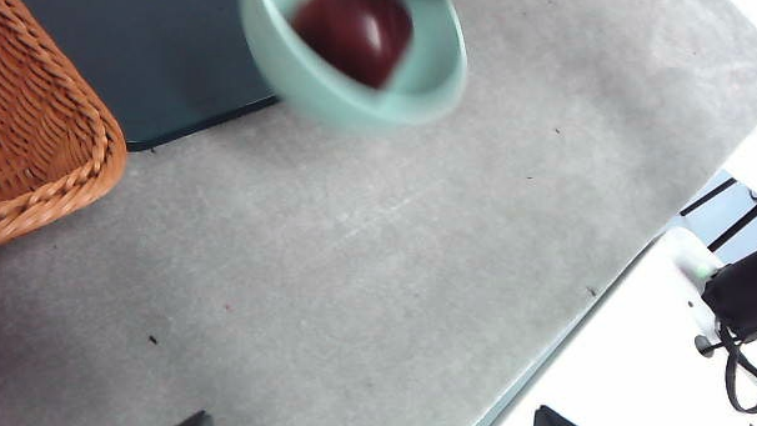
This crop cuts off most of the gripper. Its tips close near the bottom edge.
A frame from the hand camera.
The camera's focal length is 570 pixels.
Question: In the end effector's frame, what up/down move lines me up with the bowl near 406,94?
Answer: Up: 6.0 cm

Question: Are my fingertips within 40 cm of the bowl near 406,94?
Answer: Yes

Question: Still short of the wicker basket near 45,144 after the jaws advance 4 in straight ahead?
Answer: Yes

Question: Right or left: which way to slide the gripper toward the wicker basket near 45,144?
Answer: Left

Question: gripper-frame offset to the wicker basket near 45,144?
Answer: Left: 16.9 cm / up: 3.8 cm / forward: 19.3 cm

